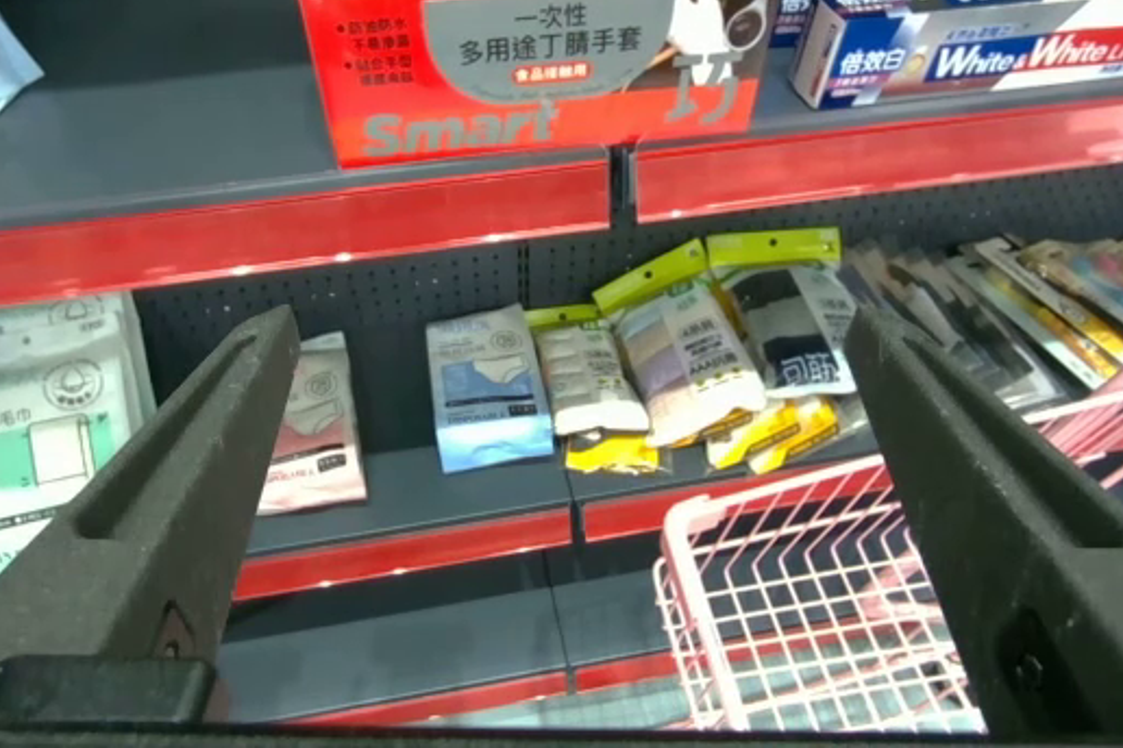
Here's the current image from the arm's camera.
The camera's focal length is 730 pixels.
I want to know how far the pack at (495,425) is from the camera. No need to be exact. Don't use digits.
Seventy-three centimetres.
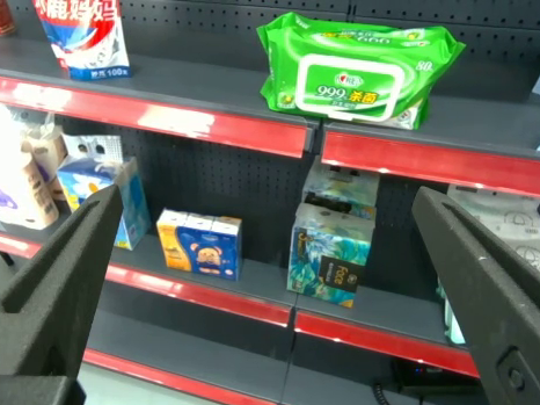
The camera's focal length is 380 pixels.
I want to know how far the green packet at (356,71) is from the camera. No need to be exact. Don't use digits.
Forty-two centimetres.
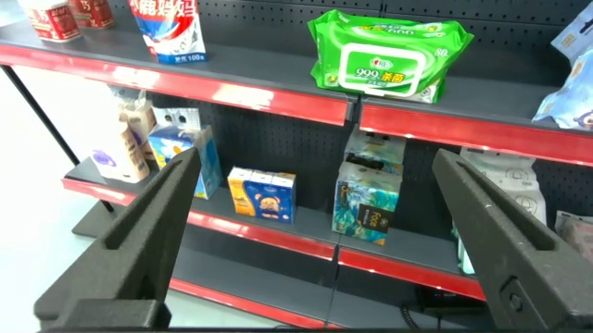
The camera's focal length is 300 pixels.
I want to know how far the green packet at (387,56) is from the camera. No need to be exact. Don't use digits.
Forty-two centimetres.
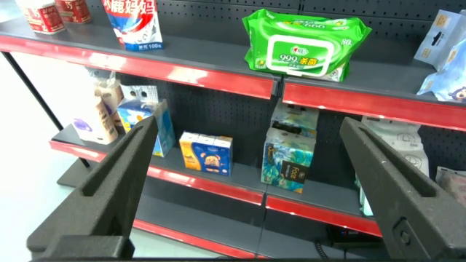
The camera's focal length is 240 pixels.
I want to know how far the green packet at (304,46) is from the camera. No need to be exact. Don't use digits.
Forty-three centimetres.
